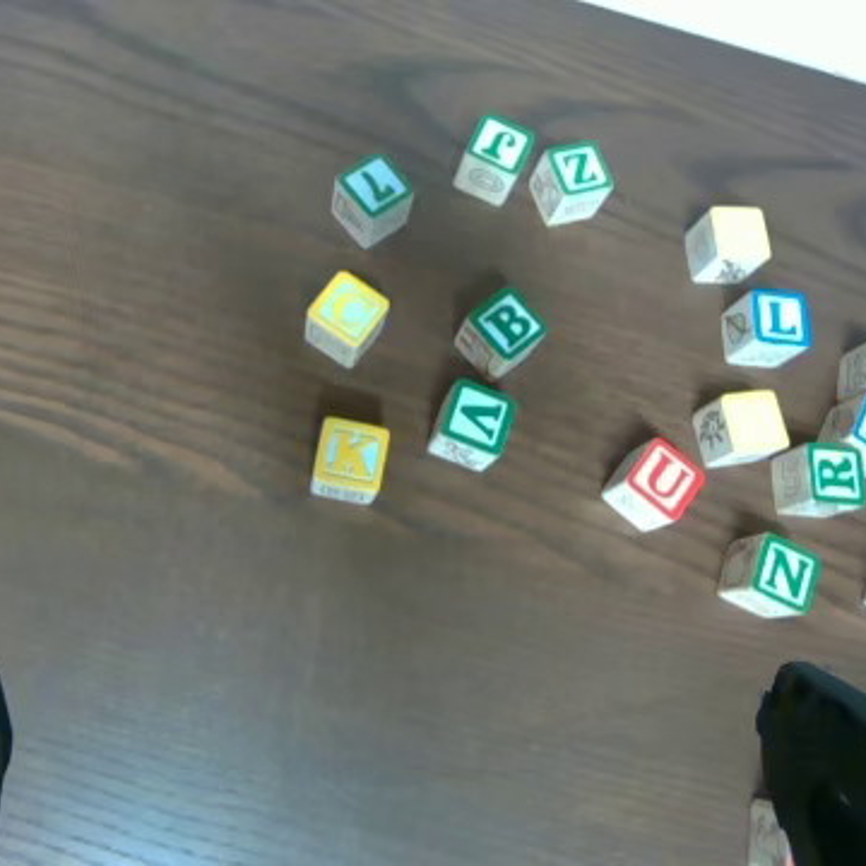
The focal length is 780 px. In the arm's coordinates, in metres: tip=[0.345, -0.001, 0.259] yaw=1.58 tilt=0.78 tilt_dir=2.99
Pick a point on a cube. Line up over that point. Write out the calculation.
Cube: pixel (369, 196)
Going straight down, the gripper lands at: (285, 691)
Gap right in the image ≈ 0.030 m
Gap up in the image ≈ 0.235 m
Image right, in the arm's axes = (cos(yaw), sin(yaw)) = (cos(1.58), sin(1.58)) = (-0.009, 1.000)
Image up, in the arm's axes = (-sin(yaw), cos(yaw)) = (-1.000, -0.009)
Move = gap right × image right + gap up × image up = 0.030 × (-0.009, 1.000) + 0.235 × (-1.000, -0.009) = (-0.235, 0.028) m
Target = tip + move = (0.345, -0.001) + (-0.235, 0.028) = (0.110, 0.027) m
Distance to move = √((-0.235)² + 0.028²) = 0.237 m
Lined up before the move (within 0.02 m)? 0.237 ≥ 0.02, so no
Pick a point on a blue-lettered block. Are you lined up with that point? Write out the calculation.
Blue-lettered block: pixel (766, 323)
Going straight down, the gripper lands at: (285, 691)
Gap right in the image ≈ 0.235 m
Gap up in the image ≈ 0.180 m
Image right, in the arm's axes = (cos(yaw), sin(yaw)) = (cos(1.58), sin(1.58)) = (-0.009, 1.000)
Image up, in the arm's axes = (-sin(yaw), cos(yaw)) = (-1.000, -0.009)
Move = gap right × image right + gap up × image up = 0.235 × (-0.009, 1.000) + 0.180 × (-1.000, -0.009) = (-0.182, 0.233) m
Target = tip + move = (0.345, -0.001) + (-0.182, 0.233) = (0.163, 0.232) m
Distance to move = √((-0.182)² + 0.233²) = 0.296 m
Lined up (within 0.02 m)? 0.296 ≥ 0.02, so no
